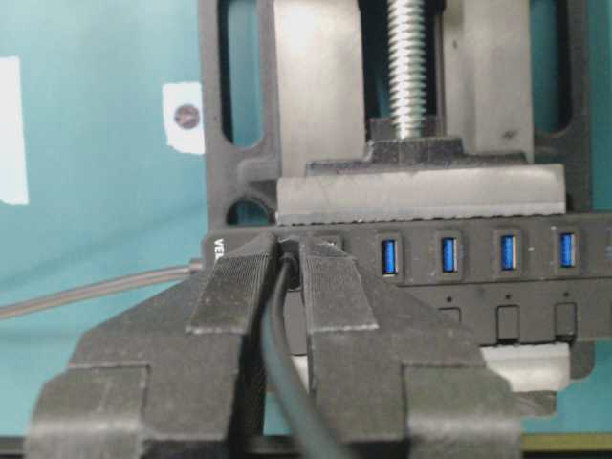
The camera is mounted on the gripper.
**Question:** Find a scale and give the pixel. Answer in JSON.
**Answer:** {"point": null}

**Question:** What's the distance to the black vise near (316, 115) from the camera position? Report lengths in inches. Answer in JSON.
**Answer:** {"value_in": 9.4}

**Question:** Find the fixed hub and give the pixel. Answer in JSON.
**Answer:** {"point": [478, 257]}

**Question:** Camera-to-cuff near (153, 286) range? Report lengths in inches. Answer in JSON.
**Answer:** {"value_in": null}

